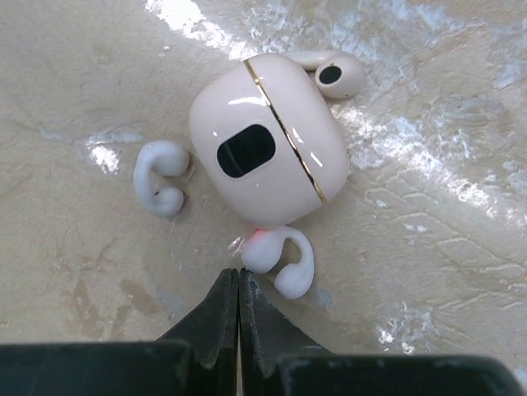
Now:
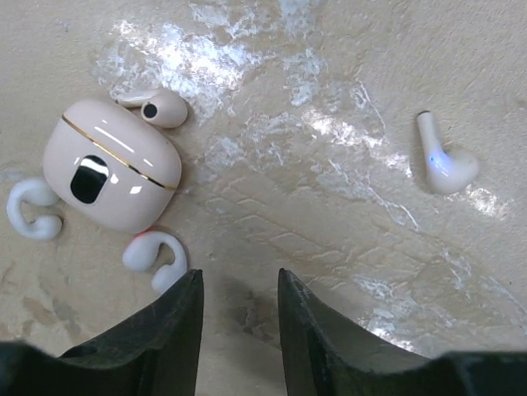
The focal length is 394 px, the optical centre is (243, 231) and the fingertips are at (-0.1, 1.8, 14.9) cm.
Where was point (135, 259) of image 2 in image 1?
[263, 255]
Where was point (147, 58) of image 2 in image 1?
[318, 11]
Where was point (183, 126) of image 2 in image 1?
[352, 98]
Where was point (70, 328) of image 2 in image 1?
[173, 320]
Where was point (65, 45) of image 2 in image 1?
out of view
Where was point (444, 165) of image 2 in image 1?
out of view
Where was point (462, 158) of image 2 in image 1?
out of view
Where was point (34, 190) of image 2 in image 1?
[166, 154]
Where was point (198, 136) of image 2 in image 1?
[368, 112]
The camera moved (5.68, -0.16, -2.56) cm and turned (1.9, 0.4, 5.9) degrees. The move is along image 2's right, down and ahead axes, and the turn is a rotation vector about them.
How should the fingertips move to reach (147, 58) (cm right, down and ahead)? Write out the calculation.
Match in image 1: (318, 11)
Lens distortion: small
Corrected for the turn = (318, 11) rotated by (-1.9, -0.4, -5.9) degrees = (292, 22)
Disparity in x = 292 - 147 = 145 px
Pixels from centre = 292 - 243 = 49 px
Depth = (focal length · move right - pixels from centre · move ahead) / disparity = (394 · 5.68 - 49 · (-2.56)) / 145 = (2237.92 - (-125.44)) / 145 = 2363.36 / 145 = 16.3 cm
Right of the camera = (x - centre x) · depth / focal length = (147 - 243) · 16.3 / 394 = -4.0 cm
Down from the camera = (y - centre y) · depth / focal length = (58 - 231) · 16.3 / 394 = -7.2 cm
Offset = (right, down, depth) - fingertips = (-4.0, -7.2, 16.3) - (-0.1, 1.8, 14.9) = (-3.9, -9.0, 1.4) cm
Would the fingertips close on that exact spot? no
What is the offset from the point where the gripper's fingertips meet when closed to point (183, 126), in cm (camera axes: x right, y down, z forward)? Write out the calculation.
Match in image 1: (352, 98)
Lens distortion: small
Corrected for the turn = (352, 98) rotated by (-1.9, -0.4, -5.9) degrees = (334, 102)
Disparity in x = 334 - 183 = 151 px
Pixels from centre = 334 - 243 = 91 px
Depth = (focal length · move right - pixels from centre · move ahead) / disparity = (394 · 5.68 - 91 · (-2.56)) / 151 = (2237.92 - (-232.96)) / 151 = 2470.88 / 151 = 16.4 cm
Right of the camera = (x - centre x) · depth / focal length = (183 - 243) · 16.4 / 394 = -2.5 cm
Down from the camera = (y - centre y) · depth / focal length = (126 - 231) · 16.4 / 394 = -4.4 cm
Offset = (right, down, depth) - fingertips = (-2.5, -4.4, 16.4) - (-0.1, 1.8, 14.9) = (-2.4, -6.2, 1.5) cm
Would the fingertips close on that exact spot? no
